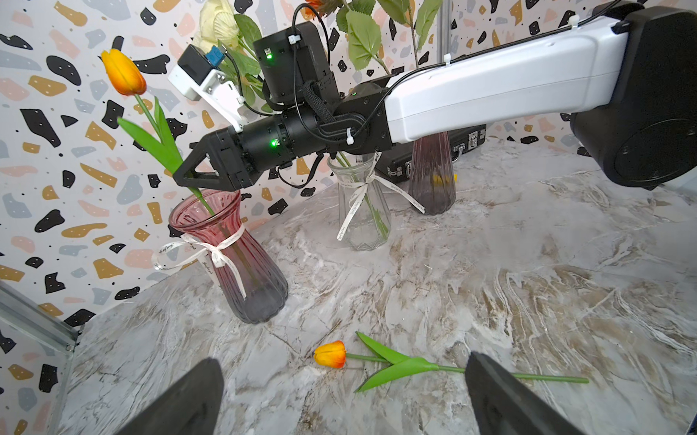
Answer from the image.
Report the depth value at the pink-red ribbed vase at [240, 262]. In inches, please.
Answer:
Roughly 14.9 inches from the viewpoint.
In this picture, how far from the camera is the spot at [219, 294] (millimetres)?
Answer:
510 millimetres from the camera.
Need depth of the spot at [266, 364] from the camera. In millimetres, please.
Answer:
I'd estimate 380 millimetres.
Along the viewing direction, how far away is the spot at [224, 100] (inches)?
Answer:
Depth: 11.5 inches.
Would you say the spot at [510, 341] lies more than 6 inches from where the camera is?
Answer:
Yep.
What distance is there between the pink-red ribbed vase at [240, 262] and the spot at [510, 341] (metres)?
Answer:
Roughly 0.390 metres.
